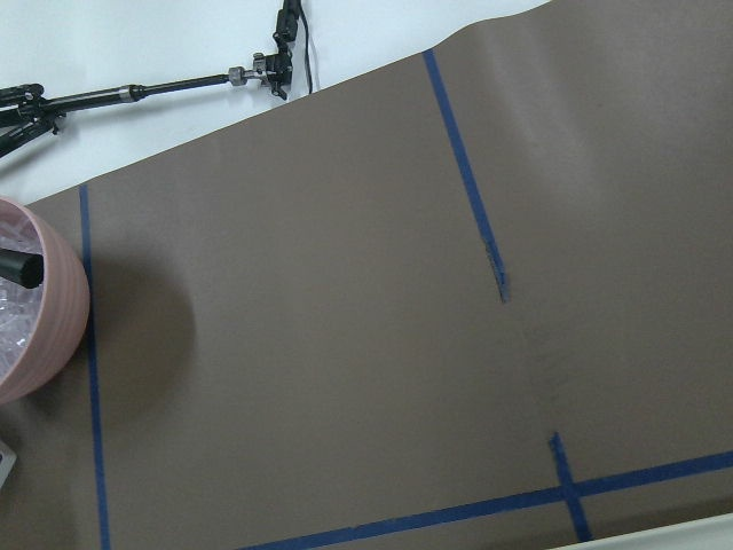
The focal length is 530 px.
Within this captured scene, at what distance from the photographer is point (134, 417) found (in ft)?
1.638

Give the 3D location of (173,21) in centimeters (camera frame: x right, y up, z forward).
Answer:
(-27.1, 36.0, 74.5)

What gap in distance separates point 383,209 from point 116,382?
0.306 m

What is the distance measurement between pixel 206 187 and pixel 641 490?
460 millimetres

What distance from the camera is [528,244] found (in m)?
0.433

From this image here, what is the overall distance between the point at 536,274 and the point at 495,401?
10.6 centimetres

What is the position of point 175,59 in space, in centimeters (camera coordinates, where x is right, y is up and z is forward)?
(-26.0, 29.9, 72.5)

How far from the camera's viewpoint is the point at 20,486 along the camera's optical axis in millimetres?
518

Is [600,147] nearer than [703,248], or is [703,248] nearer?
[703,248]

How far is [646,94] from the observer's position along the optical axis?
43.4 cm

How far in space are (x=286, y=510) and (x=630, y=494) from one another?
261 millimetres

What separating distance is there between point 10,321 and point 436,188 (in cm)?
40.8

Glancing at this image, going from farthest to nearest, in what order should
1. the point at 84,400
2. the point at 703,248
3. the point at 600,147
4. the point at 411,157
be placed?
1. the point at 84,400
2. the point at 411,157
3. the point at 600,147
4. the point at 703,248

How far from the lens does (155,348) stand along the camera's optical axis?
0.512 m

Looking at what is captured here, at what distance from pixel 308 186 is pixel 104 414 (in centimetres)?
29.3

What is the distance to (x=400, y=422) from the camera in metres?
0.427

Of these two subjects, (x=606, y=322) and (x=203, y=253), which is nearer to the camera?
(x=606, y=322)

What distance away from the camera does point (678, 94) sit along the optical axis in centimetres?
42.7

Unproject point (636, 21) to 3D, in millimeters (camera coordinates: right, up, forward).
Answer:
(229, 219, 452)

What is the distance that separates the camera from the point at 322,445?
0.441 m

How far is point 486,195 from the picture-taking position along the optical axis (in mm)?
453

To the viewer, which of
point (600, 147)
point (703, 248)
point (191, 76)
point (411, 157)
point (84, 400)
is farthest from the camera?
point (191, 76)

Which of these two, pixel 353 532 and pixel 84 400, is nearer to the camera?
pixel 353 532
